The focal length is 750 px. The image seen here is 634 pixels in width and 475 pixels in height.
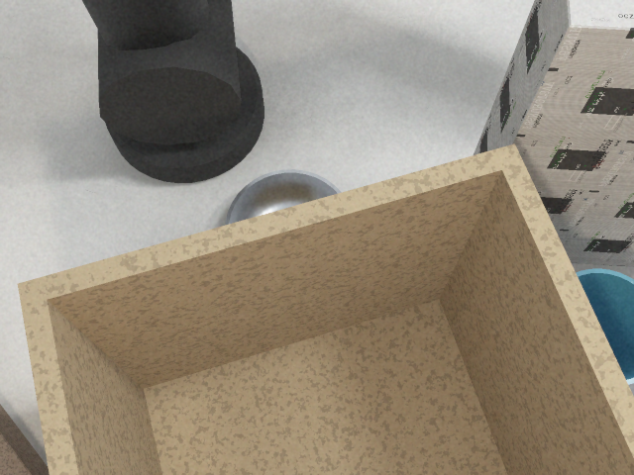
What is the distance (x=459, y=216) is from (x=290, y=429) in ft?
0.716

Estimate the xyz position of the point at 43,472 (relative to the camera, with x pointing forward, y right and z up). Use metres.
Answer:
(0.517, -0.188, -0.162)

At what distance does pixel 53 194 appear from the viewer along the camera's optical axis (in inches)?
24.65

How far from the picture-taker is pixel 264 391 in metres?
0.560

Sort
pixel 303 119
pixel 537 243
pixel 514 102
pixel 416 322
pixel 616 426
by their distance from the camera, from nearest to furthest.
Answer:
pixel 616 426 → pixel 537 243 → pixel 514 102 → pixel 416 322 → pixel 303 119

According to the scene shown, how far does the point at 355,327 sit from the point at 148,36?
260mm

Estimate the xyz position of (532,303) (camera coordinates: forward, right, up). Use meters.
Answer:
(0.398, 0.114, -0.035)

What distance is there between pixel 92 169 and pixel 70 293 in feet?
0.965

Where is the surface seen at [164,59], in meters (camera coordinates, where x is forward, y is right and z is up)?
(0.499, -0.101, 0.118)

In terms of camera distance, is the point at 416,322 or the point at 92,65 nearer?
the point at 416,322

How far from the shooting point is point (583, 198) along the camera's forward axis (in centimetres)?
49.5

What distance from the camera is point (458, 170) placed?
1.270 ft

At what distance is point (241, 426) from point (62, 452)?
22.9 cm

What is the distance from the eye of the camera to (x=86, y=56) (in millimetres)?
679

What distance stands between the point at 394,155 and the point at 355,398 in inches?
8.24

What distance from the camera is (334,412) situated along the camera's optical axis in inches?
21.82

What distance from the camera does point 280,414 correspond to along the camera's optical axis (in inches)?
21.80

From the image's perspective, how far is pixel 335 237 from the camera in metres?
0.401

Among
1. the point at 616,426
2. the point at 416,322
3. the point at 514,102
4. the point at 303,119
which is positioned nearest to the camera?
the point at 616,426

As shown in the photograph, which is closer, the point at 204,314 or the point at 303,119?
the point at 204,314

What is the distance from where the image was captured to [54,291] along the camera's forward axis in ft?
1.188

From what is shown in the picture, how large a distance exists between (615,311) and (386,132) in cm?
24.1
